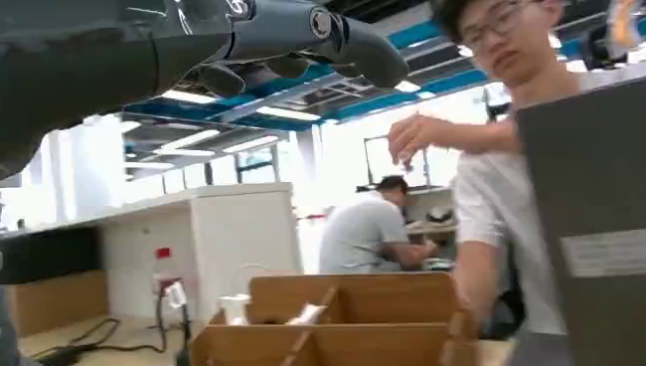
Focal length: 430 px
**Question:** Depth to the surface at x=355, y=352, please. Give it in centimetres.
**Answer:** Relative to the camera, the surface at x=355, y=352 sits at a depth of 29.4 centimetres.

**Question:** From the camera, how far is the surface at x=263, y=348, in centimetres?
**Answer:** Relative to the camera, the surface at x=263, y=348 sits at a depth of 32.1 centimetres.

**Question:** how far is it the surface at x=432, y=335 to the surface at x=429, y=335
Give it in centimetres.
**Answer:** The actual distance between the surface at x=432, y=335 and the surface at x=429, y=335 is close to 0.2 centimetres.

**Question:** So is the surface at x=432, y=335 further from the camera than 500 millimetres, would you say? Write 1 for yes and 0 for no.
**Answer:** 0

